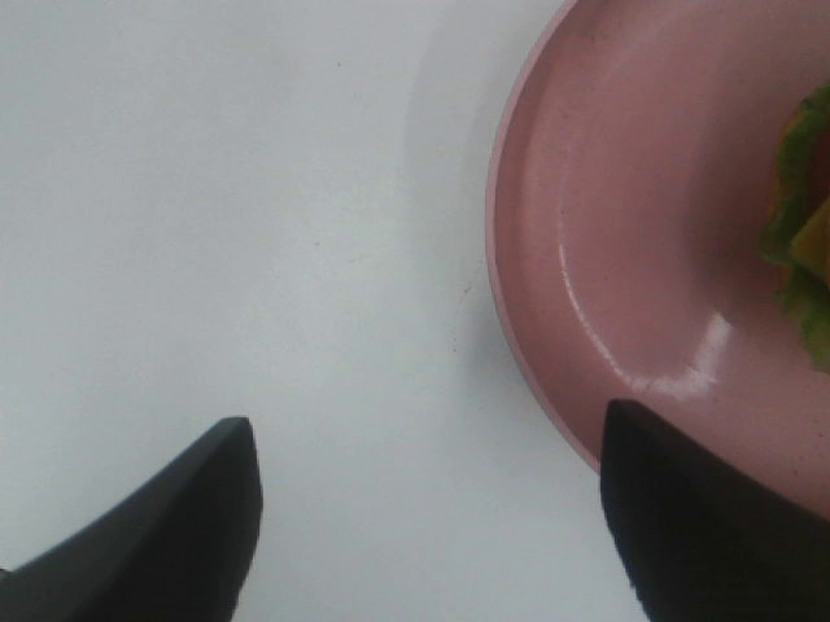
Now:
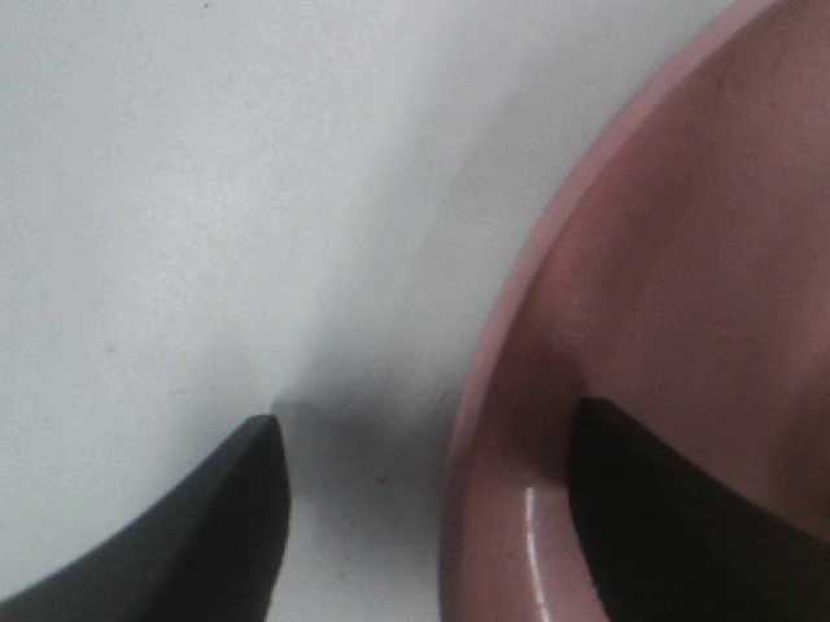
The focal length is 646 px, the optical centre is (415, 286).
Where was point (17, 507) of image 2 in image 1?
[280, 342]
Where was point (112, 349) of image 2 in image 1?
[316, 249]
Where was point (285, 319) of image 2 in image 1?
[397, 218]
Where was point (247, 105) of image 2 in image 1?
[363, 116]
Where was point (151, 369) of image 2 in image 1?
[336, 257]
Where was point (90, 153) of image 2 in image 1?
[295, 155]
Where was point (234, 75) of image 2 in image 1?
[355, 103]
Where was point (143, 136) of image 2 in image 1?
[318, 141]
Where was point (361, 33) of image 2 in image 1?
[411, 70]
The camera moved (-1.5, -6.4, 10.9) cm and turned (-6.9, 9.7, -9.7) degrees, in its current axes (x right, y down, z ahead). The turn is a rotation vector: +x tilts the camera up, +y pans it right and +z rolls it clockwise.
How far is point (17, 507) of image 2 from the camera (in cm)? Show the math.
Same point in image 1: (280, 342)
Lens distortion: small
Corrected for the turn = (280, 342) rotated by (6.9, -9.7, 9.7) degrees = (160, 231)
Shift in y = 231 − 507 = -276 px
Pixels from centre = 231 − 286 = -55 px
Depth = (focal length × move down − pixels from centre × move ahead) ÷ shift = (646 × (-6.4) − (-55) × 10.9) ÷ (-276) = (-4134.4 − (-599.5)) ÷ (-276) = -3534.9 ÷ (-276) = 12.8 cm
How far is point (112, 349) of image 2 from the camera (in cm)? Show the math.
Same point in image 1: (316, 249)
Lens distortion: small
Corrected for the turn = (316, 249) rotated by (6.9, -9.7, 9.7) degrees = (213, 140)
Shift in y = 140 − 349 = -209 px
Pixels from centre = 140 − 286 = -146 px
Depth = (focal length × move down − pixels from centre × move ahead) ÷ shift = (646 × (-6.4) − (-146) × 10.9) ÷ (-209) = (-4134.4 − (-1591.4)) ÷ (-209) = -2543 ÷ (-209) = 12.2 cm
